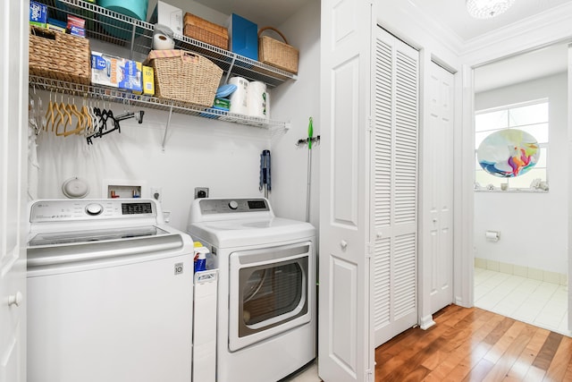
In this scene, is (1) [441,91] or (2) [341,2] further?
(1) [441,91]

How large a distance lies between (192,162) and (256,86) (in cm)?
77

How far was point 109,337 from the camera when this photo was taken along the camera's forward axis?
1.04m

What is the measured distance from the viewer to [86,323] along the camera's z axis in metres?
1.00

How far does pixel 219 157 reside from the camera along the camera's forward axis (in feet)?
7.32

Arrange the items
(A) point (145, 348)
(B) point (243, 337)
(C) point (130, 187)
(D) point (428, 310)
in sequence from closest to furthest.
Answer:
(A) point (145, 348) < (B) point (243, 337) < (C) point (130, 187) < (D) point (428, 310)

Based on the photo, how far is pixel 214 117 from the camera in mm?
2121

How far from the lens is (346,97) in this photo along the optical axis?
1.48 m

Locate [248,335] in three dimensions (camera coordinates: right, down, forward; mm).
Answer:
(-198, 769, 1438)

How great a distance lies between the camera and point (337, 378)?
4.90 feet

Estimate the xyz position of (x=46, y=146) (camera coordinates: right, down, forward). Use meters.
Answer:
(-1.41, -0.26, 1.58)

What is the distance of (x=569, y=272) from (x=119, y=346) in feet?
9.74

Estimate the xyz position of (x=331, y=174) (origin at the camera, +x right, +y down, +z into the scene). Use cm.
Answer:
(26, -10, 157)

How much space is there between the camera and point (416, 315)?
218cm

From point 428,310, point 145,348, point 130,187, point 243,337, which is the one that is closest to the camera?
point 145,348

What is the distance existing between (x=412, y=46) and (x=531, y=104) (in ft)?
8.50

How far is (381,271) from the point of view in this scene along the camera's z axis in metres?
1.91

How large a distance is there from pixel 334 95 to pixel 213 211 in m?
1.12

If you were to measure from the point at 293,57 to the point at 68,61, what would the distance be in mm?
1476

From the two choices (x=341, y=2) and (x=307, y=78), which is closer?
(x=341, y=2)

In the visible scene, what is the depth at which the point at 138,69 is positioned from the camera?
5.06ft

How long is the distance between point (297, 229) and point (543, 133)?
374cm

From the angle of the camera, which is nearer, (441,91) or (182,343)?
(182,343)
